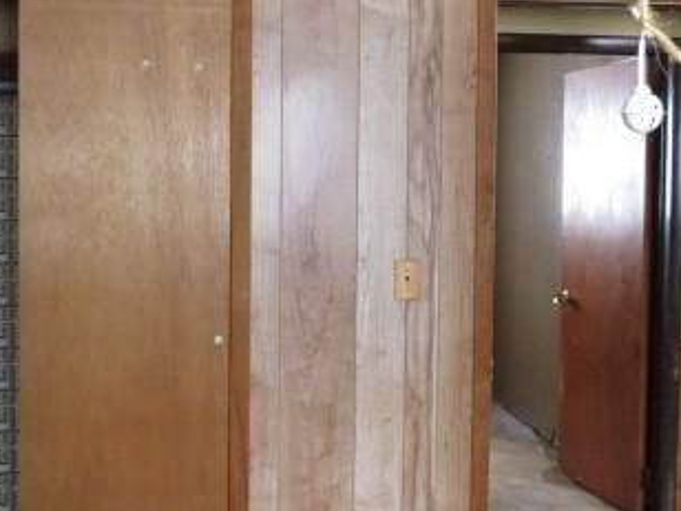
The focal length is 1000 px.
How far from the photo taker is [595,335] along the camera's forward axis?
4.50 m

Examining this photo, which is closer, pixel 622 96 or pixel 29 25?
pixel 29 25

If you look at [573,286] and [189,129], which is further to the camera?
[573,286]

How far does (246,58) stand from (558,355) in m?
3.06

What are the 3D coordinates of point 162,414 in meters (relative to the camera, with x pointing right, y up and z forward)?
(-0.50, -0.44, 2.80)

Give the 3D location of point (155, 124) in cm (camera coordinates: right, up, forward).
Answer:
(-51, 36, 273)

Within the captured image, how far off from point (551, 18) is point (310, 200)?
6.42 ft

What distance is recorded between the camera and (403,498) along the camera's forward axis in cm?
290

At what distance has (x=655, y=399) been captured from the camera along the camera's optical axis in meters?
4.11

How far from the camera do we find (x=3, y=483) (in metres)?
3.41

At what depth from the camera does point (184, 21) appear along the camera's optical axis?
272 cm

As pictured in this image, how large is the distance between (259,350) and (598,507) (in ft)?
7.37

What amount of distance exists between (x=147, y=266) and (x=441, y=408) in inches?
36.7

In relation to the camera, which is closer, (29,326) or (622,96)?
(29,326)

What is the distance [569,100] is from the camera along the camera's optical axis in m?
4.80

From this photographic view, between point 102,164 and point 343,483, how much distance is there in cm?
113

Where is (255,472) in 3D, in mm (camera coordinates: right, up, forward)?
(-241, -610, 2836)

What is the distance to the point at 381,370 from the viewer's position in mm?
2868

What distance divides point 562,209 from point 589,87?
0.65 metres

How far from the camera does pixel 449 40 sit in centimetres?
282

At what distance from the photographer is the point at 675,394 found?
4.03 m
